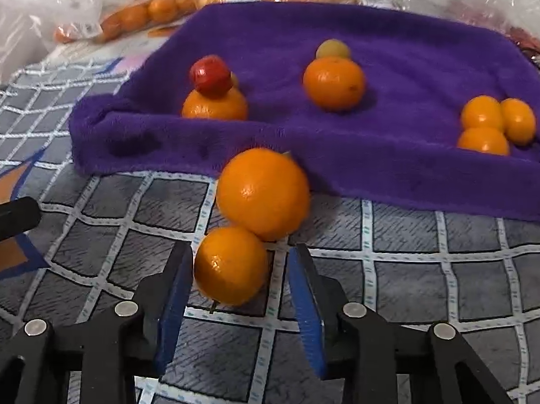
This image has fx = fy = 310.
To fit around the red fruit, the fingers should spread 2.1 centimetres.
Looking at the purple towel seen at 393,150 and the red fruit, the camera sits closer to the purple towel.
